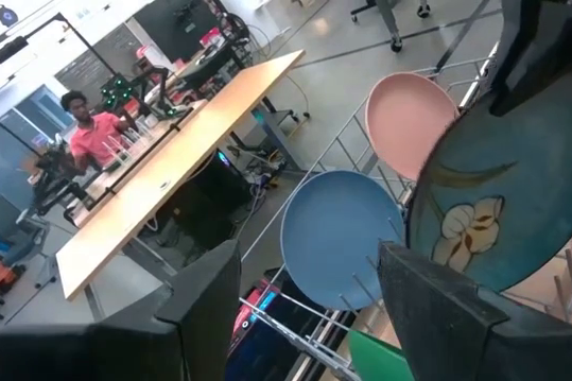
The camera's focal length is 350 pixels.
The arm's lateral step to align the jaws with the green plate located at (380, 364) is 53 millimetres to the right.
The distance from the camera to the green plate comes out to 215 millimetres.
In this camera frame, the fingers aim at the green plate once they move down.
